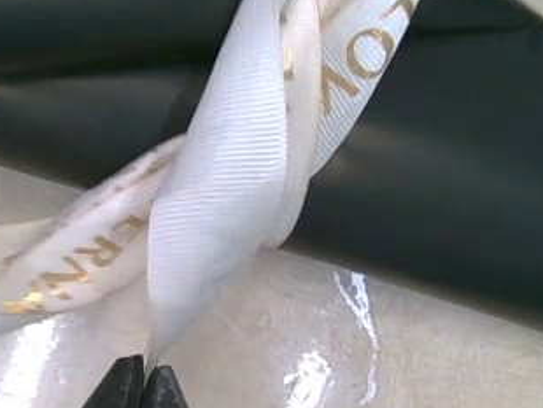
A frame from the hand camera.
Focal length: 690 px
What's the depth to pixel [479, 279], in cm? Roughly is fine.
~18 cm

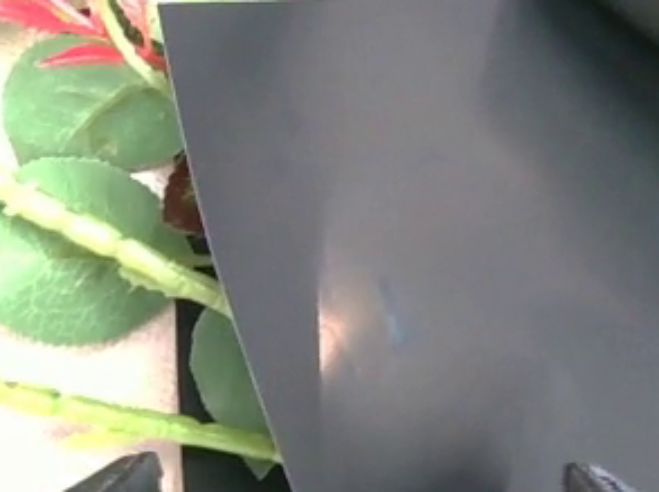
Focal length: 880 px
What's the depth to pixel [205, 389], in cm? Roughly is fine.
~18 cm

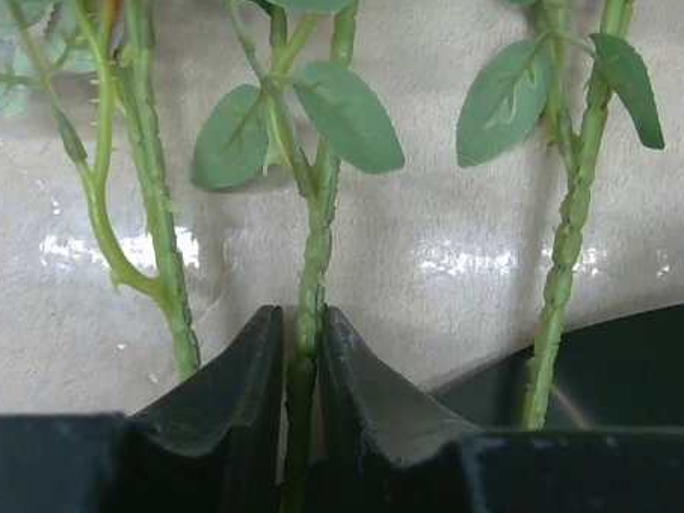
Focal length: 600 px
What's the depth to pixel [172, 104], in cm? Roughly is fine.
~16 cm

